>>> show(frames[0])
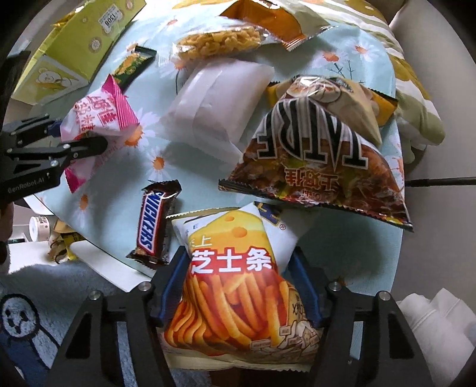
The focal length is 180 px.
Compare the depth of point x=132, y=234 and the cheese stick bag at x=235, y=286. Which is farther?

Point x=132, y=234

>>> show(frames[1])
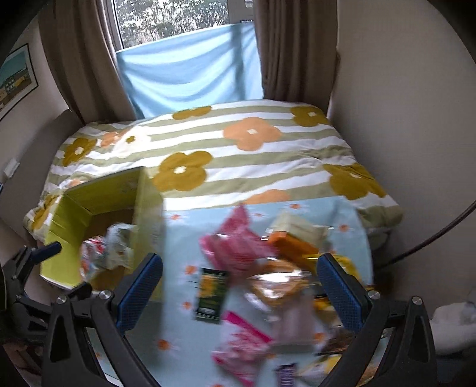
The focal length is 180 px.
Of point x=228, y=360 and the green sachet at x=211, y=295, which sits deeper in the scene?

The green sachet at x=211, y=295

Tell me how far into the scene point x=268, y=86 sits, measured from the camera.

About 106.8 centimetres

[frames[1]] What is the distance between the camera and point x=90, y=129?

About 99.1 centimetres

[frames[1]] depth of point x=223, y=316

About 28.1 centimetres

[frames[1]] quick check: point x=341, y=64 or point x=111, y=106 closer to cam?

Point x=341, y=64

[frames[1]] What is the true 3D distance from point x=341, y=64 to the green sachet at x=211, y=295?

About 136.0 centimetres

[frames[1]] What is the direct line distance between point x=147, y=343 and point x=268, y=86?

About 142.1 centimetres

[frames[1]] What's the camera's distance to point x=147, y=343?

About 24.5 centimetres

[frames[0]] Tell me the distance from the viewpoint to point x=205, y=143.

About 12.5 centimetres

